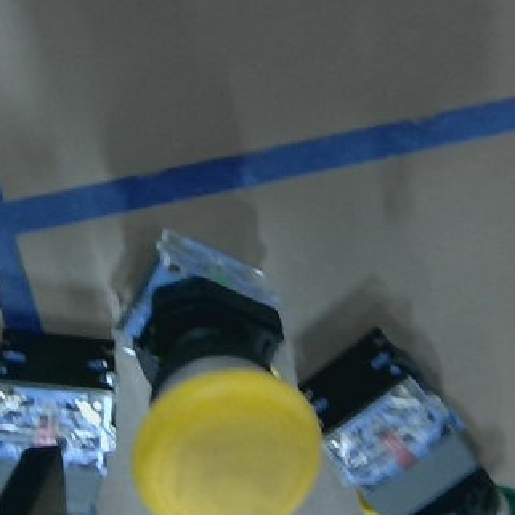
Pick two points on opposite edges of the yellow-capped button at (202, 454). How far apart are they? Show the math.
True size ≈ 3.7 cm
Endpoints: (133, 454), (320, 454)
Apparent size = 320 - 133 = 187 px
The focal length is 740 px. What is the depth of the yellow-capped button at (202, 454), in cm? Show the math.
Distance from the camera = focal length · true size / apparent size = 740 · 3.7 / 187 = 14.6 cm
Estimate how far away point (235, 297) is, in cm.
19.3
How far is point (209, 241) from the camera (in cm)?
21.3
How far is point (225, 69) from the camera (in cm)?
19.8
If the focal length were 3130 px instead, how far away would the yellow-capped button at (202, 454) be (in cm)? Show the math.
Distance from the camera = focal length · true size / apparent size = 3130 · 3.7 / 187 = 61.9 cm
